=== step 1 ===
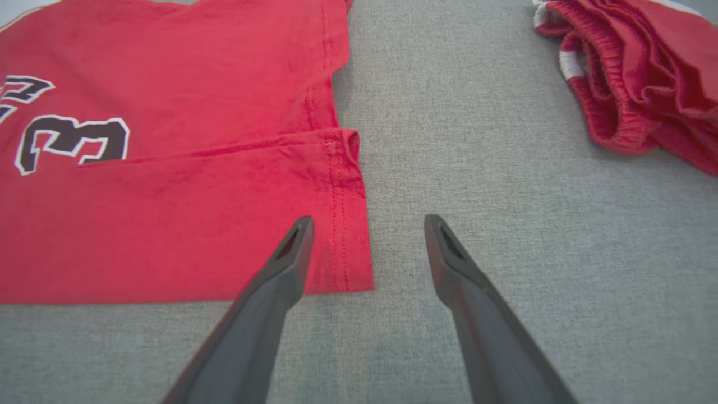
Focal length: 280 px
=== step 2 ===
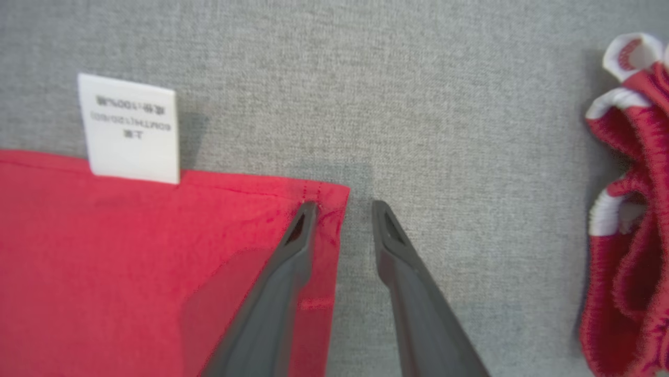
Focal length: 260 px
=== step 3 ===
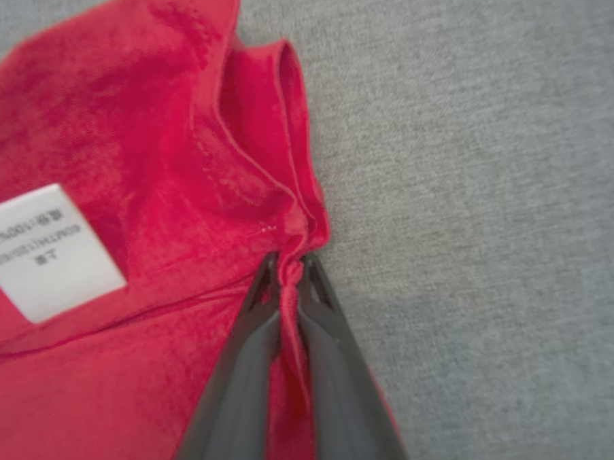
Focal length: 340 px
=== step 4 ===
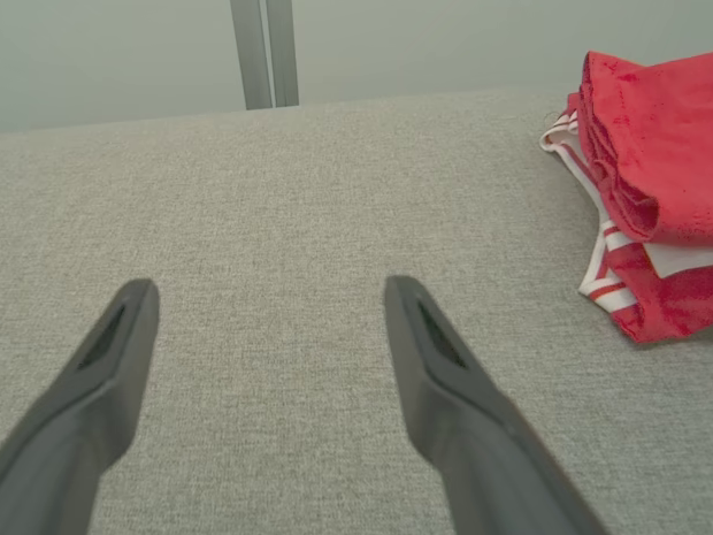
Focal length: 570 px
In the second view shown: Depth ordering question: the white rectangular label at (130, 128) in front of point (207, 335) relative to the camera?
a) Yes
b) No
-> a
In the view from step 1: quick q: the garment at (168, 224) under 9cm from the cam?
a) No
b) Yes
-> a
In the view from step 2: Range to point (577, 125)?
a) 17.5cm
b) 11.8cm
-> b
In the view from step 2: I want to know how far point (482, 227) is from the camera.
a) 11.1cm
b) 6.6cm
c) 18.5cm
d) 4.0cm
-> a
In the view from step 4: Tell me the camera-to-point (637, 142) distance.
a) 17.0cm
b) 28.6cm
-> b
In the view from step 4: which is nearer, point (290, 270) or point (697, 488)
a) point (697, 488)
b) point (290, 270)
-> a
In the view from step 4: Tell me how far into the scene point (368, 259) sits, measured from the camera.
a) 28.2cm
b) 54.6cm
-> a
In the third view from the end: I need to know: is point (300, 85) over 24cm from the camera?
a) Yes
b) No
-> b
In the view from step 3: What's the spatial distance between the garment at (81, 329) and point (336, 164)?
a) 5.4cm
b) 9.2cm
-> b
